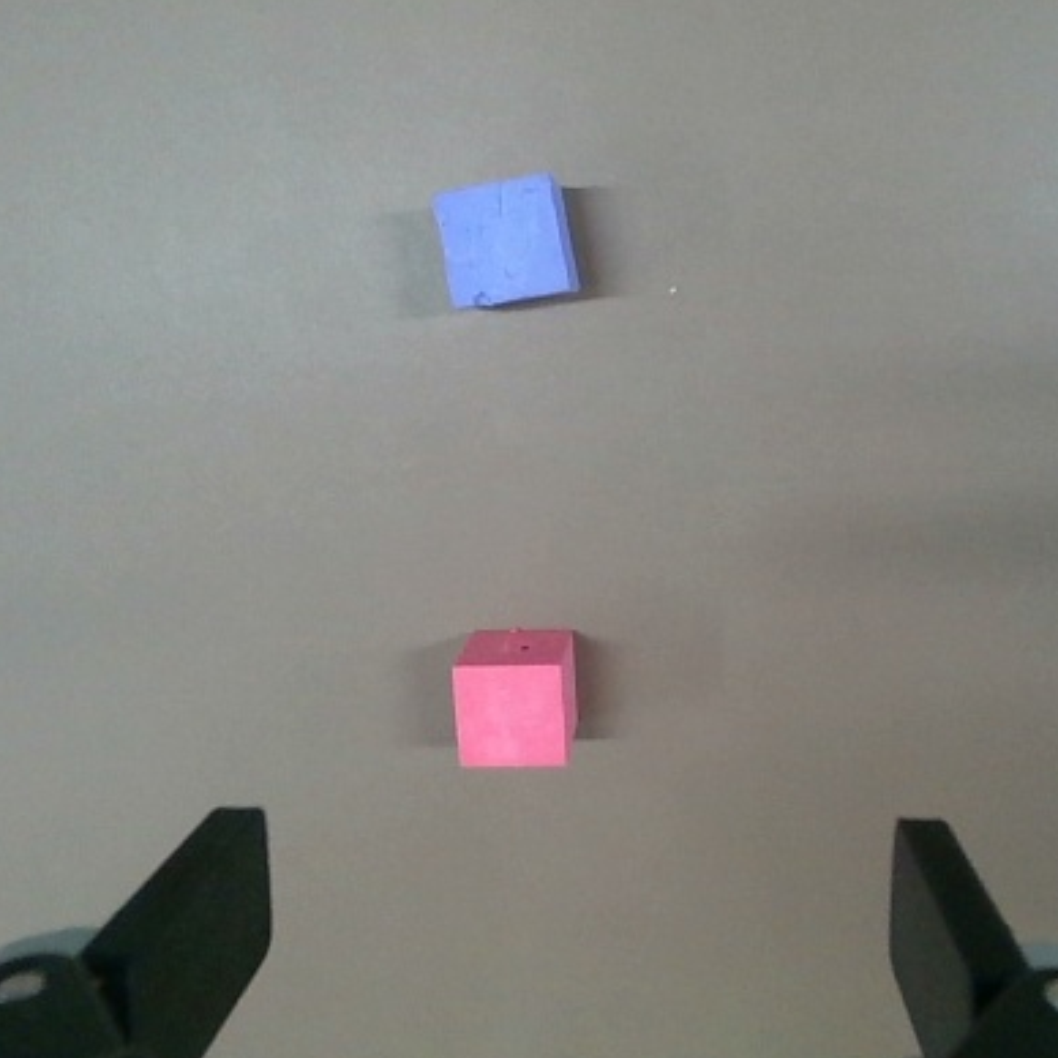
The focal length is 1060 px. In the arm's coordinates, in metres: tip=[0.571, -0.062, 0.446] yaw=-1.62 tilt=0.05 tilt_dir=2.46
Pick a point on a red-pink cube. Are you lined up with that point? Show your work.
Red-pink cube: at (516, 718)
Spot straight below the gripper: (655, 485)
Gap right in the picture ≈ -0.077 m
Gap up in the picture ≈ -0.120 m
Picture right, in the arm's axes = (cos(yaw), sin(yaw)) = (cos(-1.62), sin(-1.62)) = (-0.049, -0.999)
Picture up, in the arm's axes = (-sin(yaw), cos(yaw)) = (0.999, -0.049)
Move = gap right × picture right + gap up × picture up = -0.077 × (-0.049, -0.999) + (-0.120) × (0.999, -0.049) = (-0.116, 0.083) m
Goal = tip + move = (0.571, -0.062) + (-0.116, 0.083) = (0.455, 0.021) m
Distance to move = √((-0.116)² + 0.083²) = 0.143 m
Lined up (within 0.02 m)? 0.143 ≥ 0.02, so no
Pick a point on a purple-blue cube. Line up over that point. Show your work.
Purple-blue cube: at (505, 233)
Spot straight below the gripper: (655, 485)
Gap right in the picture ≈ -0.072 m
Gap up in the picture ≈ 0.138 m
Picture right, in the arm's axes = (cos(yaw), sin(yaw)) = (cos(-1.62), sin(-1.62)) = (-0.049, -0.999)
Picture up, in the arm's axes = (-sin(yaw), cos(yaw)) = (0.999, -0.049)
Move = gap right × picture right + gap up × picture up = -0.072 × (-0.049, -0.999) + 0.138 × (0.999, -0.049) = (0.141, 0.065) m
Goal = tip + move = (0.571, -0.062) + (0.141, 0.065) = (0.712, 0.003) m
Distance to move = √(0.141² + 0.065²) = 0.155 m
Lined up before moving (within 0.02 m)? 0.155 ≥ 0.02, so no
